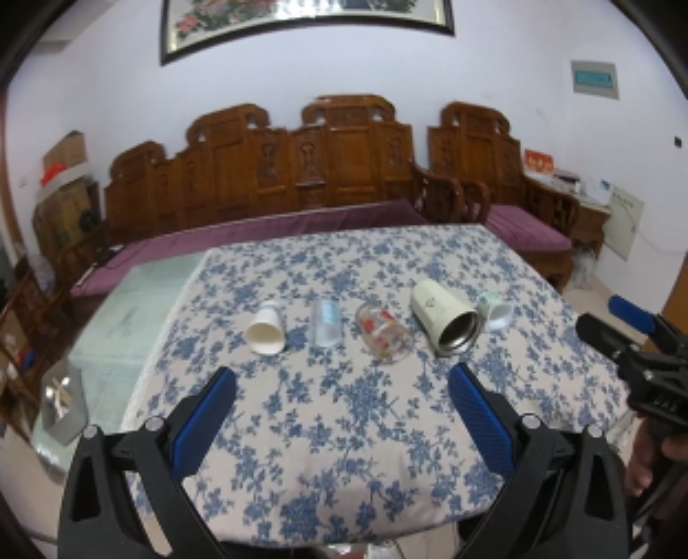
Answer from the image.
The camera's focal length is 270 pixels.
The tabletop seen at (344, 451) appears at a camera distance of 30.0 centimetres.
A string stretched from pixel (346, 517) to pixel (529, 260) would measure 123.4 centimetres.
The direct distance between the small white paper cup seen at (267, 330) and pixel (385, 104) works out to 140.4 centimetres.
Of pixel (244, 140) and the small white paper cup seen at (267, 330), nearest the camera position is the small white paper cup seen at (267, 330).
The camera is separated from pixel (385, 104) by 119.7 centimetres.
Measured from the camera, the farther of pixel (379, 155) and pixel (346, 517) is pixel (379, 155).
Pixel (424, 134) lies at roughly 131.8 centimetres from the camera.
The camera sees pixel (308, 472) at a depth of 27.7 centimetres.
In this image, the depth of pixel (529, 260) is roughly 100.7 centimetres.
